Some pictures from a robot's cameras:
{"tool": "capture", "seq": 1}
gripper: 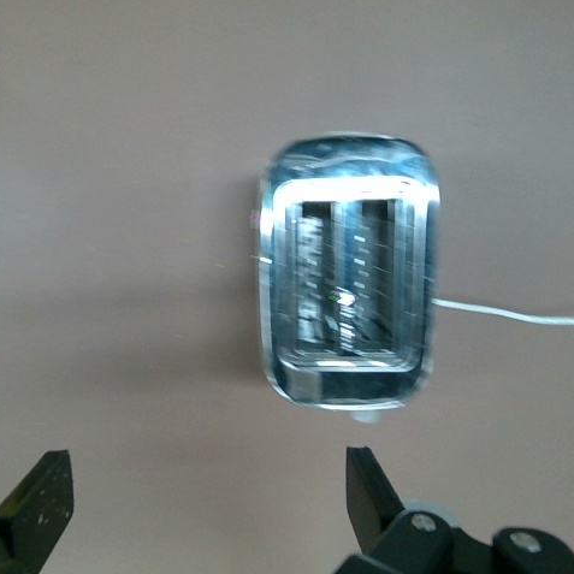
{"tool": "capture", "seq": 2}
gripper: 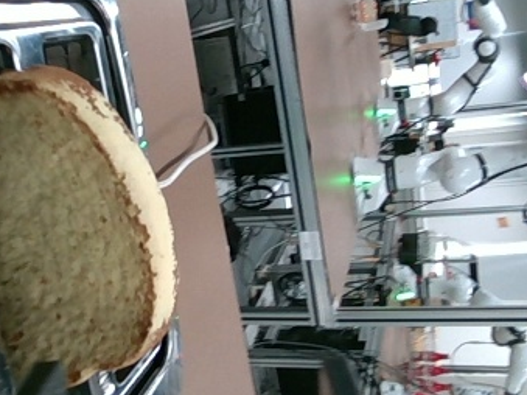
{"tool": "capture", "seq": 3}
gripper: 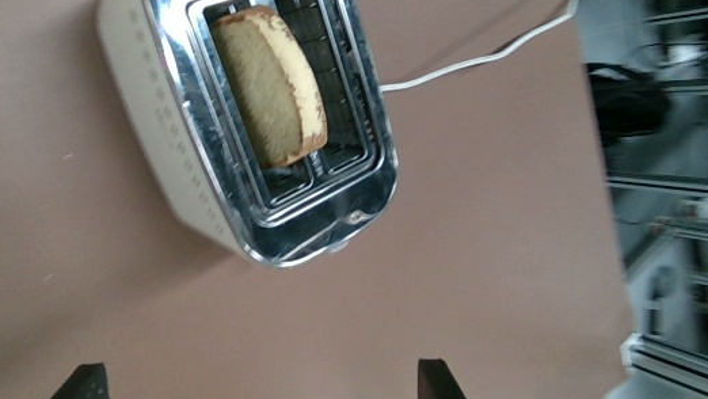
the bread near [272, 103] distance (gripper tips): 21 centimetres
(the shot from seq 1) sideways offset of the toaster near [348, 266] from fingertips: right by 11 centimetres
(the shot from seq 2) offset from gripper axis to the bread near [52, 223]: left by 4 centimetres, up by 4 centimetres
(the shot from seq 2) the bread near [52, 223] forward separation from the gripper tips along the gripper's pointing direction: 2 centimetres
